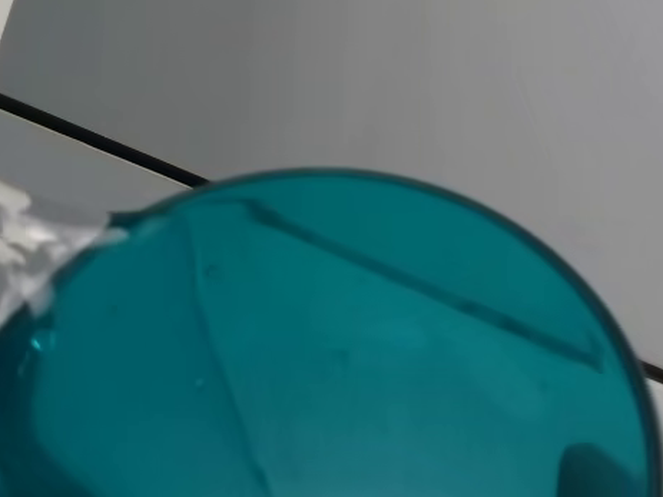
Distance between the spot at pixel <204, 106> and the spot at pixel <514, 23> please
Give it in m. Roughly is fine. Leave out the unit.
0.13
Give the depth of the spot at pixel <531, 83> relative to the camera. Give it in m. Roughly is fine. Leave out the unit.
0.33
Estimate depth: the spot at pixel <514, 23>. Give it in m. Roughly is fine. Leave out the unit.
0.33
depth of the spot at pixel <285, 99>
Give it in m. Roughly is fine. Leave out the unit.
0.36
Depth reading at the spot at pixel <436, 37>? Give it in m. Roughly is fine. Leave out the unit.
0.34
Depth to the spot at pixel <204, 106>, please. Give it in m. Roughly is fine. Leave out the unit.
0.36
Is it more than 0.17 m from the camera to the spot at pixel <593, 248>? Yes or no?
yes
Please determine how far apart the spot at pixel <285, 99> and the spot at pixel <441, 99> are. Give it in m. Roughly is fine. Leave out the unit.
0.06
